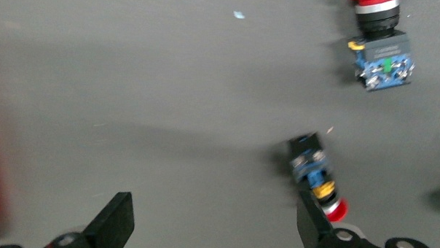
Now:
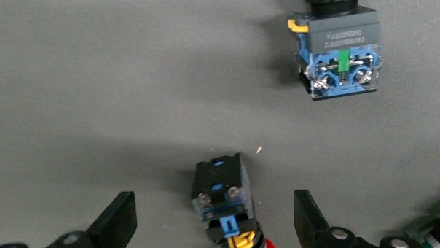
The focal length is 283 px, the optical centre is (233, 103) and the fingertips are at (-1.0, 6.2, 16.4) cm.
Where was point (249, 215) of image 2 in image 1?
[327, 172]
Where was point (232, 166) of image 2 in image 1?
[312, 141]
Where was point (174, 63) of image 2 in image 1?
[270, 74]
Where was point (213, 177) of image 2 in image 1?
[303, 146]
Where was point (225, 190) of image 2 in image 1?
[312, 153]
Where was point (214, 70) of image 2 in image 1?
[297, 77]
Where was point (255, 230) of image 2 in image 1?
[333, 181]
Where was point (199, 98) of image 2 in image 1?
[287, 97]
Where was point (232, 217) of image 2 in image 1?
[315, 173]
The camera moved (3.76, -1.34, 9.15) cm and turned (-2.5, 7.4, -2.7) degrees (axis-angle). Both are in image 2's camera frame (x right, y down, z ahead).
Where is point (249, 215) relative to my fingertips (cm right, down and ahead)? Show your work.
Match in image 1: (327, 172)
Lens distortion: small
With the camera's turn undone = (327, 172) rotated by (2.5, -7.4, 2.7) degrees = (284, 160)
Parallax in y = 160 - 215 = -55 px
Pixels from centre = 160 - 103 = 57 px
Depth = (focal length × move down - pixels from centre × move ahead) / parallax = (283 × (-1.34) - 57 × 9.15) / (-55) = (-379.22 - 521.55) / (-55) = -900.77 / (-55) = 16.4 cm
Right of the camera = (x - centre x) × depth / focal length = (249 - 233) × 16.4 / 283 = 0.9 cm
Down from the camera = (y - centre y) × depth / focal length = (215 - 103) × 16.4 / 283 = 6.5 cm
From the fingertips = (right, down, depth) - fingertips = (0.9, 6.5, 16.4) - (-1.0, 6.2, 16.4) = (1.9, 0.3, 0.0) cm
Between the fingers? yes
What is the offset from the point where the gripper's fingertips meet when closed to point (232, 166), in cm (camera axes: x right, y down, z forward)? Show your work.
Match in image 1: (312, 141)
Lens distortion: small
With the camera's turn undone = (312, 141) rotated by (2.5, -7.4, 2.7) degrees = (272, 130)
Parallax in x = 272 - 232 = 40 px
Pixels from centre = 272 - 233 = 39 px
Depth = (focal length × move right - pixels from centre × move ahead) / parallax = (283 × 3.76 - 39 × 9.15) / 40 = (1064.08 - 356.85) / 40 = 707.23 / 40 = 17.7 cm
Right of the camera = (x - centre x) × depth / focal length = (232 - 233) × 17.7 / 283 = -0.1 cm
Down from the camera = (y - centre y) × depth / focal length = (166 - 103) × 17.7 / 283 = 3.9 cm
From the fingertips = (right, down, depth) - fingertips = (-0.1, 3.9, 17.7) - (-1.0, 6.2, 16.4) = (0.9, -2.3, 1.3) cm
Between the fingers? no
